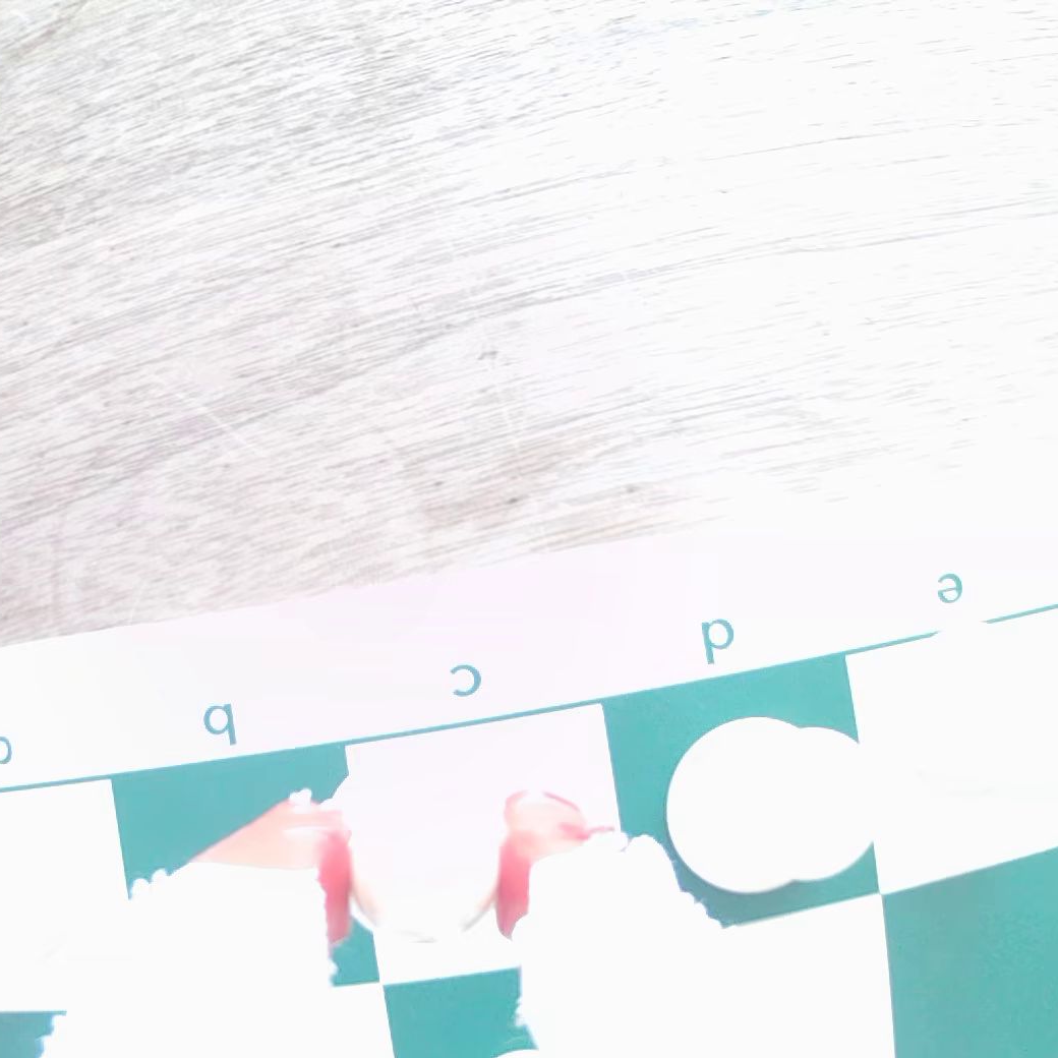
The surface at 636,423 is 0.0cm above the table.
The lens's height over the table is 18.3cm.
